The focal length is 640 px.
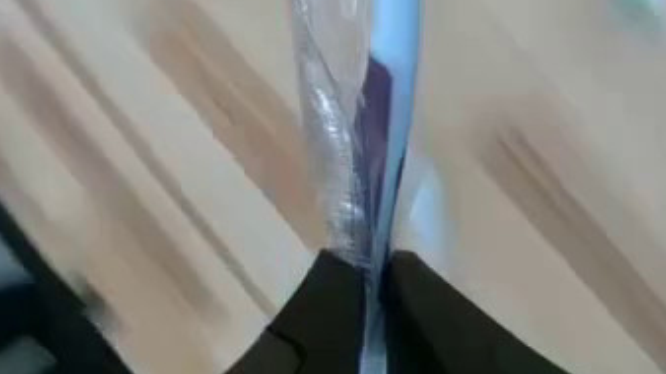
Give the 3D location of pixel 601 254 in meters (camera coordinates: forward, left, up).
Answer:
(0.264, -0.109, -0.027)

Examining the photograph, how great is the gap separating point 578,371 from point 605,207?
0.072m

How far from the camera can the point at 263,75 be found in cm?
30.0

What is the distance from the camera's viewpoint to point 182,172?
1.070 feet

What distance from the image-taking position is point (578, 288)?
27.0 centimetres

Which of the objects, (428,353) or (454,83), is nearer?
(428,353)

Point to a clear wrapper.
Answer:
[355,8]

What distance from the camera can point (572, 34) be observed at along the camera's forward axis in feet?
0.821

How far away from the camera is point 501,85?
26.3 cm

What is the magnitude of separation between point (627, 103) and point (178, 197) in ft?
0.700

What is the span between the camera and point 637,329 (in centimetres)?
26.5

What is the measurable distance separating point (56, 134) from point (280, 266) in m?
0.150

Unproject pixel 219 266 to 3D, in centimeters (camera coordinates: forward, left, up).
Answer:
(33.0, 5.9, -4.1)

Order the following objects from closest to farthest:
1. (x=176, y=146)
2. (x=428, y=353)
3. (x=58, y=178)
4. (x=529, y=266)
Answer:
(x=428, y=353) → (x=529, y=266) → (x=176, y=146) → (x=58, y=178)

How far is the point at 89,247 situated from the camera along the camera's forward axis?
1.176ft

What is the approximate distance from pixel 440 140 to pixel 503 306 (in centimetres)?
7.7

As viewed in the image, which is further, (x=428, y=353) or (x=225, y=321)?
(x=225, y=321)

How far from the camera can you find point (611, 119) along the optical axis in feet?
0.826
